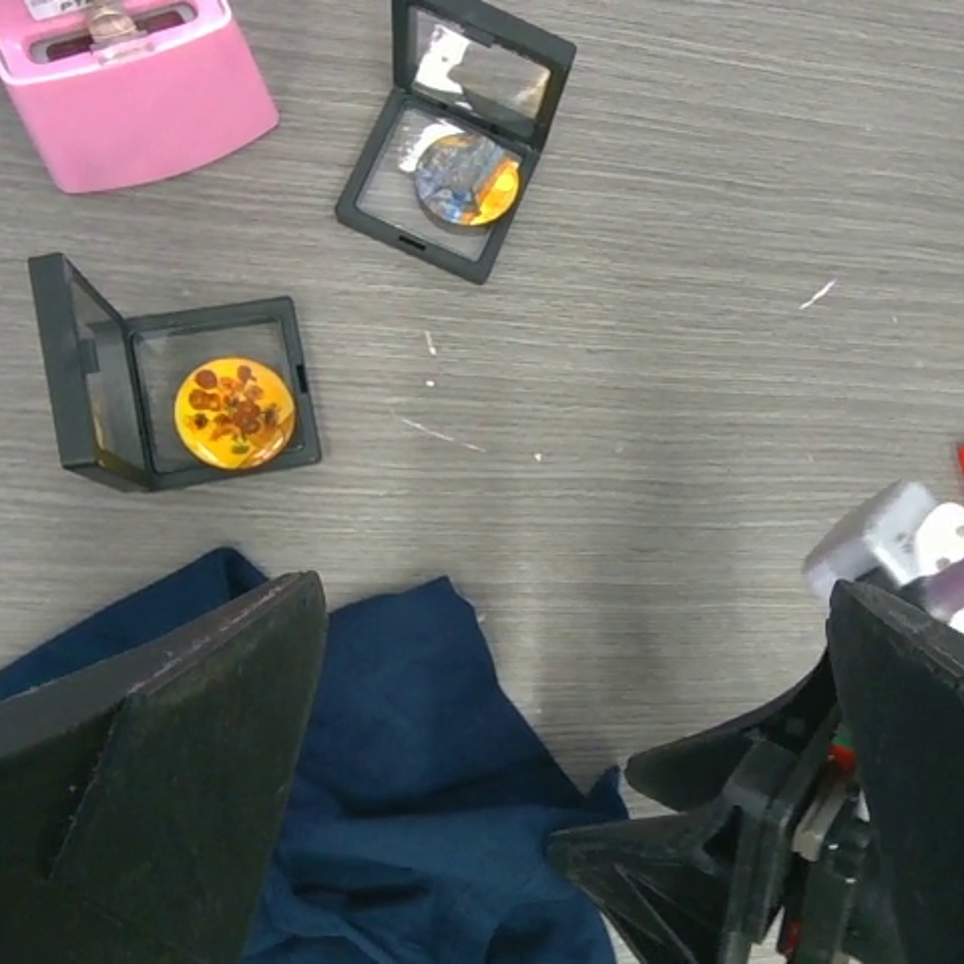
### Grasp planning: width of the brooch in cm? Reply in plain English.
It measures about 5 centimetres.

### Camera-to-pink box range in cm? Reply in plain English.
Roughly 30 centimetres.

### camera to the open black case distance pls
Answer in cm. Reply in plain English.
Around 33 centimetres.

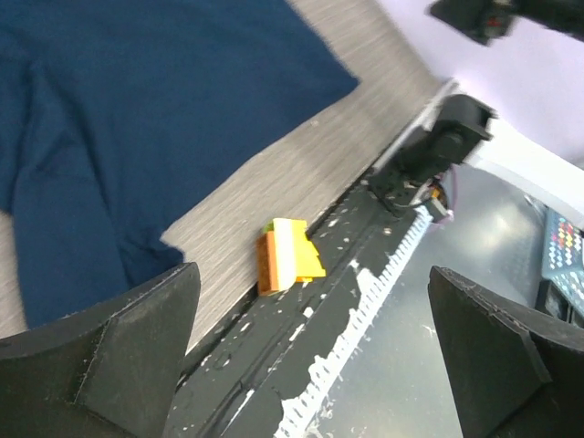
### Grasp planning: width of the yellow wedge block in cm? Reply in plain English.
It measures about 6 centimetres.

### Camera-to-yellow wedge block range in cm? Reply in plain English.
Roughly 42 centimetres.

